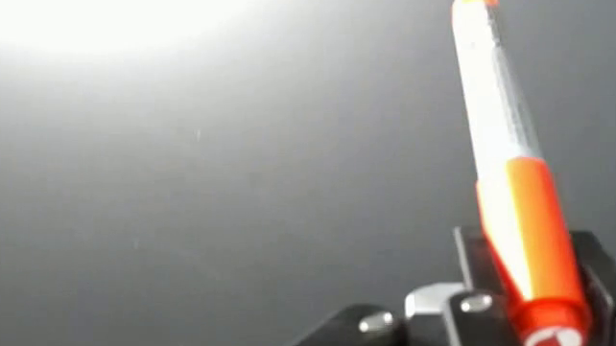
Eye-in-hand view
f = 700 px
[INFO] the surface at (260, 36) depth (from camera): 41.9 cm
[INFO] distance from camera to the surface at (417, 274): 38.1 cm
[INFO] the surface at (369, 30) depth from viewpoint: 39.0 cm
[INFO] the surface at (86, 41) depth value: 47.2 cm
[INFO] 3D dist the surface at (260, 36) to the surface at (417, 274): 16.5 cm
[INFO] distance from the surface at (490, 29) to the surface at (315, 296): 22.5 cm
[INFO] the surface at (315, 296) distance from viewpoint: 40.8 cm
[INFO] distance from camera to the surface at (490, 29): 22.5 cm
